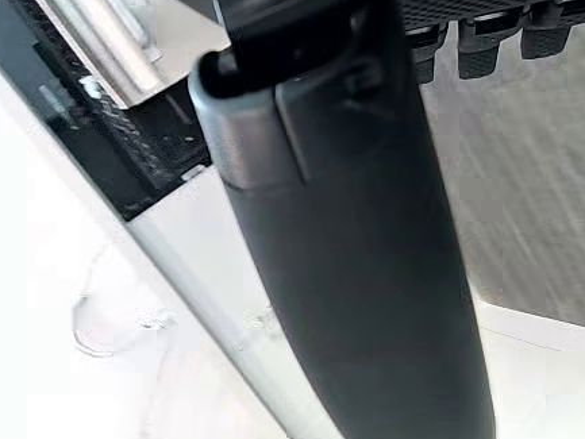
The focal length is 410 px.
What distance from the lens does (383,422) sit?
0.06 m

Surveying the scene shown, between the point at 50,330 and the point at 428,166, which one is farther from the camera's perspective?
the point at 50,330

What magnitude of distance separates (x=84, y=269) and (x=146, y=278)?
246 mm

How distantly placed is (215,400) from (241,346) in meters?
0.24

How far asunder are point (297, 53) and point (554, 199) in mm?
888

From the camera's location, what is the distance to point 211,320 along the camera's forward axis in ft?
3.67

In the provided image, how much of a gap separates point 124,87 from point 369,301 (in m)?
1.04

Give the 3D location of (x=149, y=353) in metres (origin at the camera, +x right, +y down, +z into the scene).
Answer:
(-0.428, 0.400, 1.243)

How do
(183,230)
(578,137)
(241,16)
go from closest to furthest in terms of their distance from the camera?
(241,16)
(578,137)
(183,230)

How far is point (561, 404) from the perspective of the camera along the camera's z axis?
89.7cm

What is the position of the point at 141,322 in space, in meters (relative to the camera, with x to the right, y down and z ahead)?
(-0.447, 0.303, 1.223)

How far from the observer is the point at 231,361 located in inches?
44.39

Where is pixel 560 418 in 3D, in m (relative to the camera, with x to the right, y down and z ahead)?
(0.570, 0.422, 0.875)

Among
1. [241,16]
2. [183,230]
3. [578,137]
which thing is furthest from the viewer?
[183,230]

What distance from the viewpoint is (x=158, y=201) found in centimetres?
108.2

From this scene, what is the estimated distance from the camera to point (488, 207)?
89.1cm

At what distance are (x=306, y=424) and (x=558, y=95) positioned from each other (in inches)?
40.38

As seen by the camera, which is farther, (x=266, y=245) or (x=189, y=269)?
(x=189, y=269)

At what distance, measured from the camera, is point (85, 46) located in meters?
0.90

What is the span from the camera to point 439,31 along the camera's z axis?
0.13m

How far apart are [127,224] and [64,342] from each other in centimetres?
47.4

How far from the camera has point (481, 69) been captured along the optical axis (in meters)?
0.17

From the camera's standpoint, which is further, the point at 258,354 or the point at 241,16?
the point at 258,354
